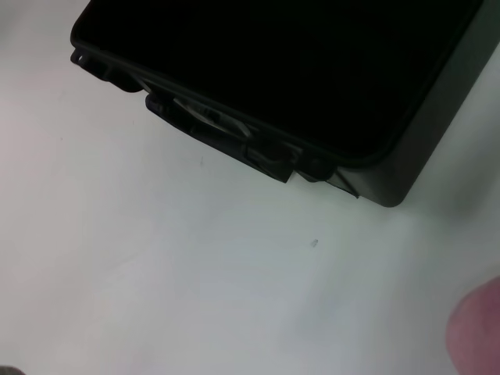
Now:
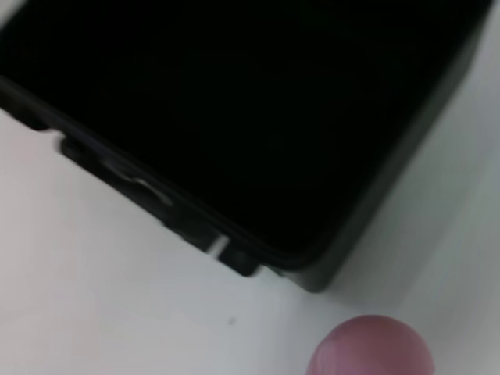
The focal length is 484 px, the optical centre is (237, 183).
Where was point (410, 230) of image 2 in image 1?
[484, 140]
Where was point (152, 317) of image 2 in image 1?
[240, 247]
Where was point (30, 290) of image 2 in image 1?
[130, 236]
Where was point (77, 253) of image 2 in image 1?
[167, 200]
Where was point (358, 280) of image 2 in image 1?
[434, 193]
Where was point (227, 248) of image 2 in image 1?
[302, 158]
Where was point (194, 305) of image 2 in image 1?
[277, 233]
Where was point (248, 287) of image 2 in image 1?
[325, 211]
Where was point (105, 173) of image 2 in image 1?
[183, 123]
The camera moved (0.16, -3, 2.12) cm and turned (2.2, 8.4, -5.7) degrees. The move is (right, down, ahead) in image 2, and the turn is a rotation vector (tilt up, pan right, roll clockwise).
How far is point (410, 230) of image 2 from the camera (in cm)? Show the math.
Match in image 1: (484, 140)
Lens distortion: small
Without the rotation = (484, 140) rotated by (-2.2, -8.4, 5.7) degrees = (402, 181)
Shift in y = 181 - 230 = -49 px
Pixels from centre = 181 - 183 = -2 px
Depth = (focal length · move down - pixels from centre · move ahead) / shift = (484 · (-3) - (-2) · 2.12) / (-49) = (-1452 - (-4.24)) / (-49) = -1447.76 / (-49) = 29.5 cm
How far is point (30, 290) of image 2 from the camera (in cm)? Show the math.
Match in image 1: (130, 236)
Lens distortion: small
Without the rotation = (130, 236) rotated by (-2.2, -8.4, 5.7) degrees = (46, 243)
Shift in y = 243 - 290 = -47 px
Pixels from centre = 243 - 183 = 60 px
Depth = (focal length · move down - pixels from centre · move ahead) / shift = (484 · (-3) - 60 · 2.12) / (-47) = (-1452 - 127.2) / (-47) = -1579.2 / (-47) = 33.6 cm
